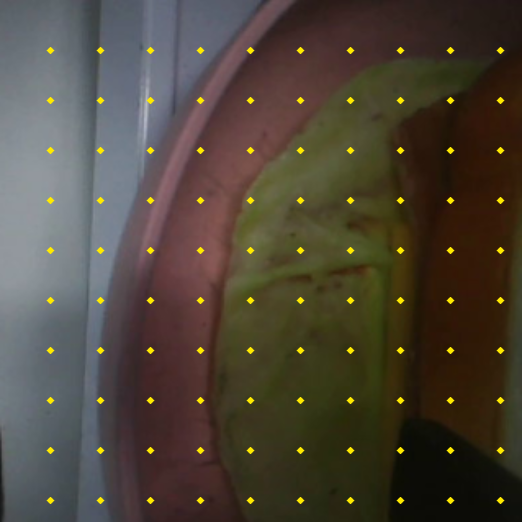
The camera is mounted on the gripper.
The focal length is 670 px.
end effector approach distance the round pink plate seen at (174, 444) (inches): 1
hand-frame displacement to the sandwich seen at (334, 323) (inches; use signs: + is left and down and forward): (-1, +0, +2)
